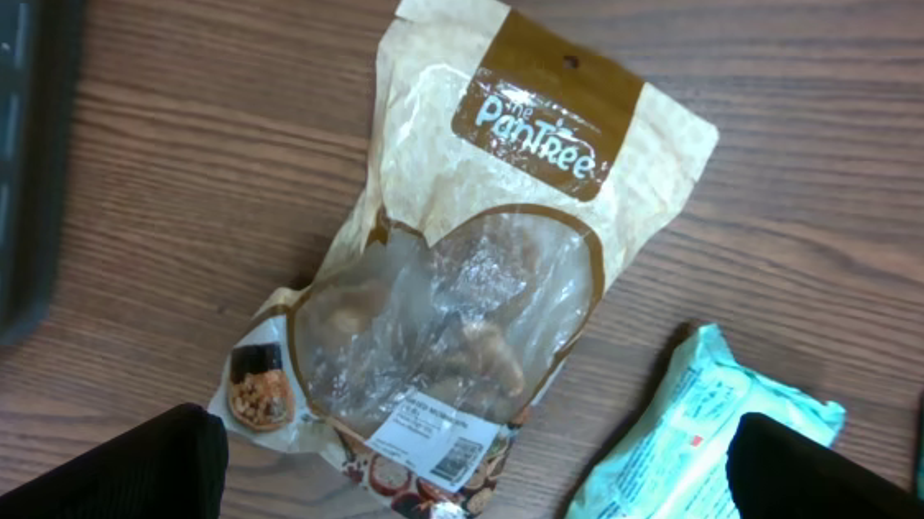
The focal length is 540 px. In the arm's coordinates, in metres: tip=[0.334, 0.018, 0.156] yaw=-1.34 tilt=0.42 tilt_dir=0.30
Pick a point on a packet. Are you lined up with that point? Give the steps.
Packet: pixel (538, 156)
Where the gripper would land: (479, 315)
Error right in the picture ≈ 0.025 m
Error up in the picture ≈ 0.067 m
Picture right, in the arm's axes = (cos(yaw), sin(yaw)) = (cos(-1.34), sin(-1.34)) = (0.229, -0.973)
Picture up, in the arm's axes = (-sin(yaw), cos(yaw)) = (0.973, 0.229)
Move = error right * picture right + error up * picture up = 0.025 * (0.229, -0.973) + 0.067 * (0.973, 0.229) = (0.071, -0.009) m
Target = tip + move = (0.334, 0.018) + (0.071, -0.009) = (0.405, 0.009) m
Length of the move = sqrt(0.071^2 + (-0.009)^2) = 0.072 m
Lined up (within 0.02 m)? 0.072 >= 0.02, so no
